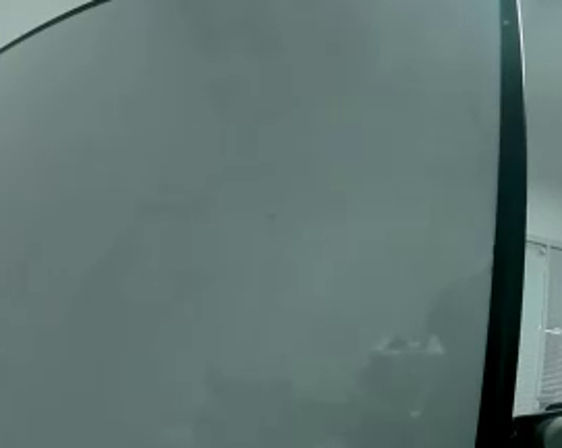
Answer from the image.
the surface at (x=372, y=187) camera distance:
20 centimetres
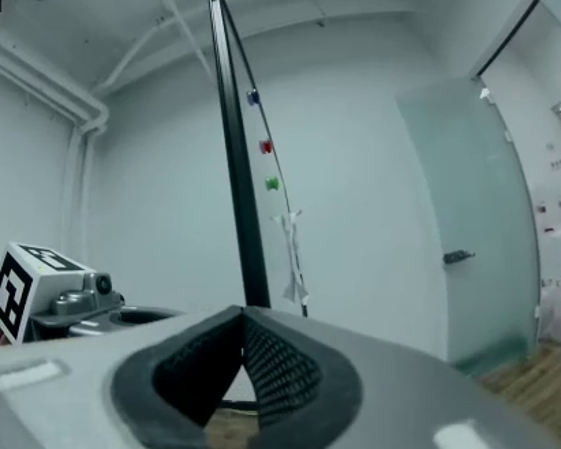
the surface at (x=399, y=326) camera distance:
138 centimetres
